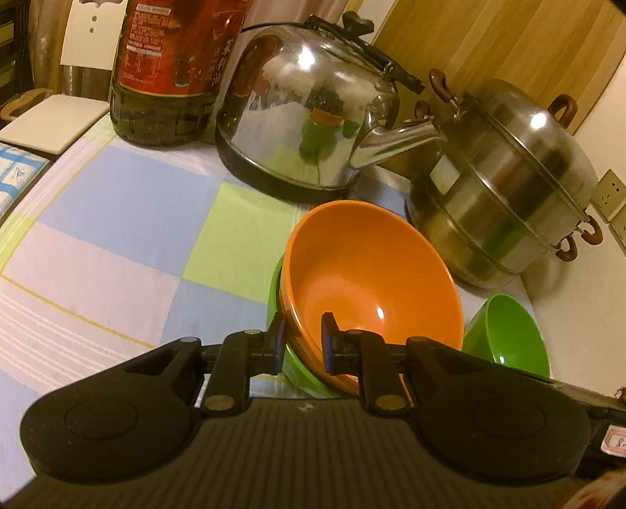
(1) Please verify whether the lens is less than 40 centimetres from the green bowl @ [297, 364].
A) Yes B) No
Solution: A
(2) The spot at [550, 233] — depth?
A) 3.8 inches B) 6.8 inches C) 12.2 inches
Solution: C
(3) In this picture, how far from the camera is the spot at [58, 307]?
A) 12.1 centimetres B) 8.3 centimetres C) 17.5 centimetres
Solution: C
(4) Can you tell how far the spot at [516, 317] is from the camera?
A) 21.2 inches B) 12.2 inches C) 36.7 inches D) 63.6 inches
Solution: B
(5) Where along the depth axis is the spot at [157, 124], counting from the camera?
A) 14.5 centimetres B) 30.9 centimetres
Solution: B
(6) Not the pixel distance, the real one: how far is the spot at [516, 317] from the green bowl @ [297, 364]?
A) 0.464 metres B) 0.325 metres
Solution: B
